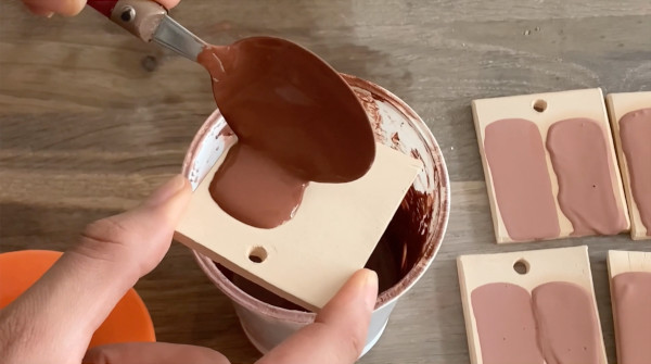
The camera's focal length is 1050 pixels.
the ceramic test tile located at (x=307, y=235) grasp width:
6.2 centimetres
